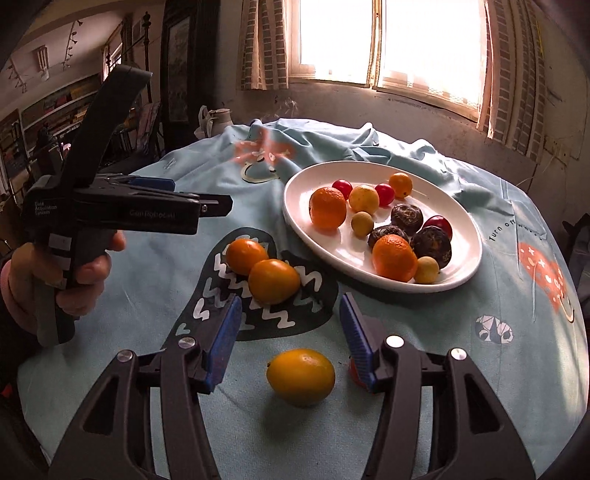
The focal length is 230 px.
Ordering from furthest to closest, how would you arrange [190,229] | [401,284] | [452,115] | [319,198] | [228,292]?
[452,115], [319,198], [228,292], [401,284], [190,229]

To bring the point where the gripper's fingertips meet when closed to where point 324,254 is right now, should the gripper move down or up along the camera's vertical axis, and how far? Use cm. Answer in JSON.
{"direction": "up", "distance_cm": 2.6}

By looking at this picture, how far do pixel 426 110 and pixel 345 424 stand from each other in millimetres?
1138

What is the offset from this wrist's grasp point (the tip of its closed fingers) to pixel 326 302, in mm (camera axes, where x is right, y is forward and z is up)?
(26, 45, -13)

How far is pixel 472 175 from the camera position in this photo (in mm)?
415

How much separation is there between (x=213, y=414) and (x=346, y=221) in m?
0.236

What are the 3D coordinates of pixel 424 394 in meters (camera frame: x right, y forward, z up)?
(0.091, 0.110, -0.106)

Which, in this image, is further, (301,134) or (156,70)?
(156,70)

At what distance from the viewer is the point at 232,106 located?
1348mm

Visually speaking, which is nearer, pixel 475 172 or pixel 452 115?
pixel 475 172

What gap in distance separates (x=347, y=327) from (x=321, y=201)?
14.8cm

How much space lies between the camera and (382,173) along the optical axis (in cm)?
33.8

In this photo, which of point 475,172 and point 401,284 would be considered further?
point 475,172

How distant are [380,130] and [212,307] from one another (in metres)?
1.111

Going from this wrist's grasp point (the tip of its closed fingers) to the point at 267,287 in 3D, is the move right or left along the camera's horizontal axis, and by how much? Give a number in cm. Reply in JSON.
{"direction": "left", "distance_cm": 2.0}

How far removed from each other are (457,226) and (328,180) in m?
0.200

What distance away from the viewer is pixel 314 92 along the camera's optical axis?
3.376ft

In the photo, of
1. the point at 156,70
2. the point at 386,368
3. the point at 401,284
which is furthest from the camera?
the point at 156,70

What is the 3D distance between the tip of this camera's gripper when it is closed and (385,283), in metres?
0.076

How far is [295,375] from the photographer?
0.112m

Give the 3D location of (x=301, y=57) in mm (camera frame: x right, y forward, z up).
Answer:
(52, 1007, 1069)

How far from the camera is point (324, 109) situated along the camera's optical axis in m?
1.056

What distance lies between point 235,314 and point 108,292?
182mm

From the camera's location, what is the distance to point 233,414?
0.114 metres

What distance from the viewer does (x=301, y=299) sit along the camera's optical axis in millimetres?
193

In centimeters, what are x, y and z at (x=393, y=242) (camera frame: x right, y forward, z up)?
(8.3, 17.2, -0.1)

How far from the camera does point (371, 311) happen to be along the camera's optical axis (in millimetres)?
165
